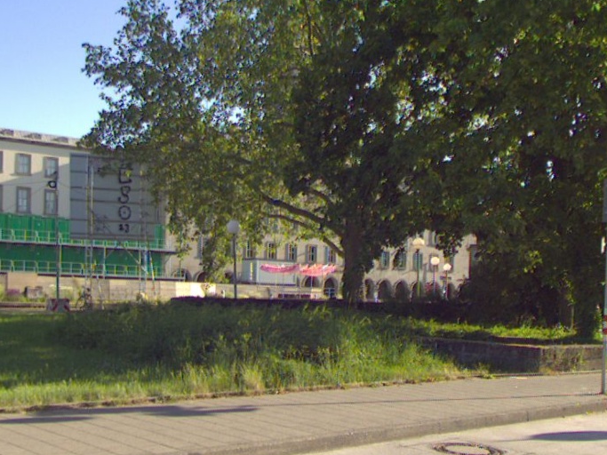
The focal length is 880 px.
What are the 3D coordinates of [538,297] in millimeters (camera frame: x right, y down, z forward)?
(8393, 2465, 32869)

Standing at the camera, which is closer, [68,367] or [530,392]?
[68,367]

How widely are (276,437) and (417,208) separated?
46.7 ft

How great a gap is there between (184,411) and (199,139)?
30.6 metres

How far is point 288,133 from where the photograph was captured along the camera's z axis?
33443mm

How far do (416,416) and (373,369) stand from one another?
11.8 feet

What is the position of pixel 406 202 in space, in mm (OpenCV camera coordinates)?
(2433, -561, 21789)

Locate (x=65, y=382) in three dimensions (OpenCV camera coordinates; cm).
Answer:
(-289, 180, 1036)

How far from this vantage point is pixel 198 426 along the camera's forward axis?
8.62m

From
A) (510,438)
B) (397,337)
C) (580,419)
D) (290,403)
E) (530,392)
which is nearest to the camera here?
(510,438)

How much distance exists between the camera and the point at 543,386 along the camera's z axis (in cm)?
1403

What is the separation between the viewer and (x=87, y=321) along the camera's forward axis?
58.1 ft

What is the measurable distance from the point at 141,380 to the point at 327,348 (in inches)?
137

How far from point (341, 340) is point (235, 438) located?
603cm

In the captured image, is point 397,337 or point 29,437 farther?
point 397,337

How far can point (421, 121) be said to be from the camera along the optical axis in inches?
773

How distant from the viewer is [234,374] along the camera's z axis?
12.2 m

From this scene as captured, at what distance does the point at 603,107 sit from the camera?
1701 cm

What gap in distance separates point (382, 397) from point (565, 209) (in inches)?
467

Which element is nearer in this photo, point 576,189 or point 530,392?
point 530,392

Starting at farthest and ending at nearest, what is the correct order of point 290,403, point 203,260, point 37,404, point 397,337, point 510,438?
point 203,260 > point 397,337 > point 290,403 > point 510,438 > point 37,404

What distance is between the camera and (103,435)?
25.7ft

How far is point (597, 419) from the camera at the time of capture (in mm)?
11907
